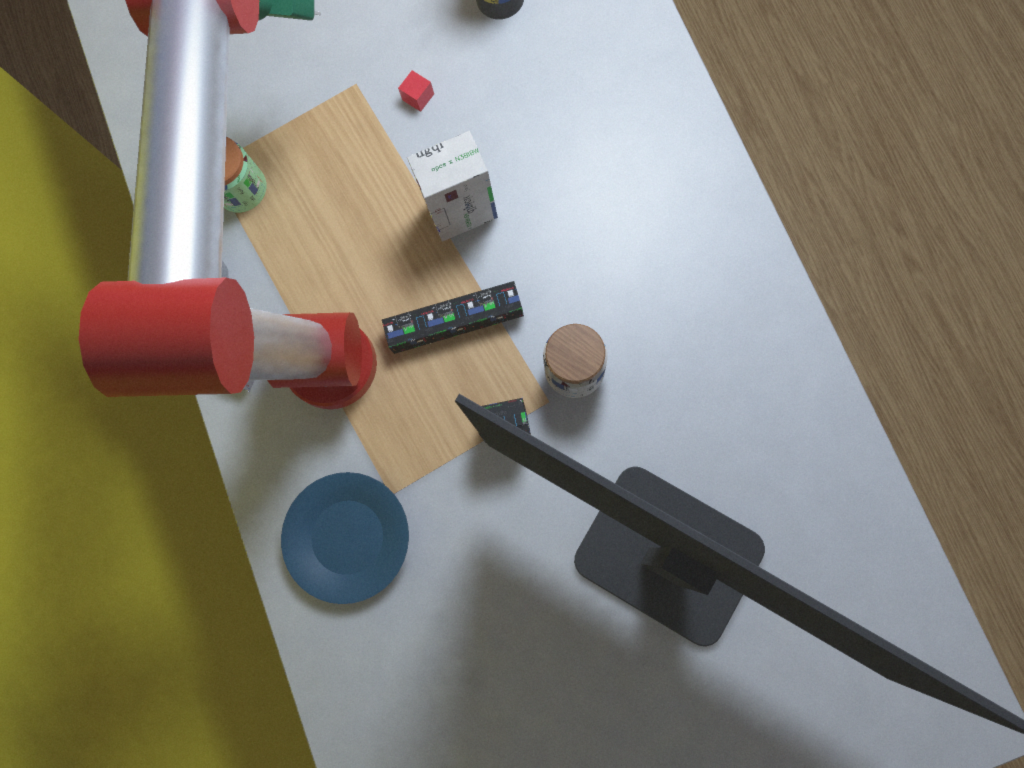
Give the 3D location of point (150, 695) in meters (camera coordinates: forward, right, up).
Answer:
(1.315, -0.548, -0.472)

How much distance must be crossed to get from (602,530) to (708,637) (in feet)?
0.643

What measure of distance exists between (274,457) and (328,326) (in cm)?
24.0

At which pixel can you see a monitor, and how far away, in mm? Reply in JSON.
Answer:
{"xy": [701, 564], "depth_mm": 908}

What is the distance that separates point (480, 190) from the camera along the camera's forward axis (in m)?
1.175

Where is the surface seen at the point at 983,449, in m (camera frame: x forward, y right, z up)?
(1.960, 1.064, -0.148)

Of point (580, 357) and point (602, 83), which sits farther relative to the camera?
point (602, 83)

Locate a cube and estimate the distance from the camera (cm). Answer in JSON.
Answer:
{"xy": [416, 90], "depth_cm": 130.0}

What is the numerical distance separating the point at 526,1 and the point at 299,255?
0.532 metres

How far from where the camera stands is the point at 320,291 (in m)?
1.285

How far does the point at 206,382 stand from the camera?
2.334 ft

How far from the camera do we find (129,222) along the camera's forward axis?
2.041 metres

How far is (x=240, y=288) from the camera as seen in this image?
2.494 feet

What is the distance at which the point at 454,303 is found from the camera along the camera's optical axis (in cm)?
122.6

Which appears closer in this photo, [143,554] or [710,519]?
[710,519]

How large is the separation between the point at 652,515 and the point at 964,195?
5.731ft

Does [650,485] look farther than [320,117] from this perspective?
No

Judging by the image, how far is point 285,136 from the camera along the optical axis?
1336mm

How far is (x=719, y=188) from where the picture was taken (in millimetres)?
1278
